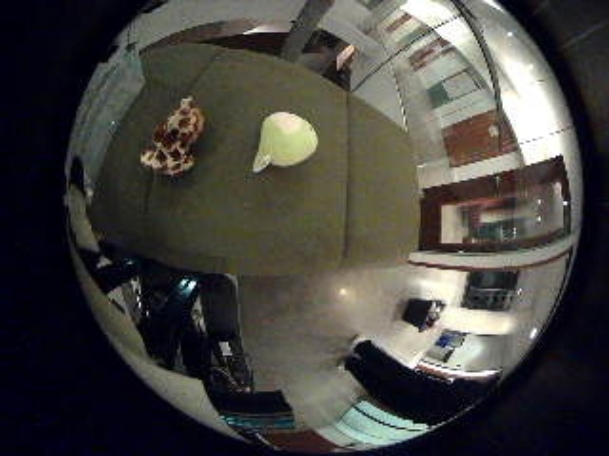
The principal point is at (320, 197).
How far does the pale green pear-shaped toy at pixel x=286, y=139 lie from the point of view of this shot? 25.4 centimetres
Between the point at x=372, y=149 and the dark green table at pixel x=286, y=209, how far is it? 43.7 centimetres
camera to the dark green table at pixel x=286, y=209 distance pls 35.4 centimetres
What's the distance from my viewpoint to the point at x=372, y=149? 57.2 centimetres
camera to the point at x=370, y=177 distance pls 53.4 centimetres
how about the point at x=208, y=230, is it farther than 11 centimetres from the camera Yes
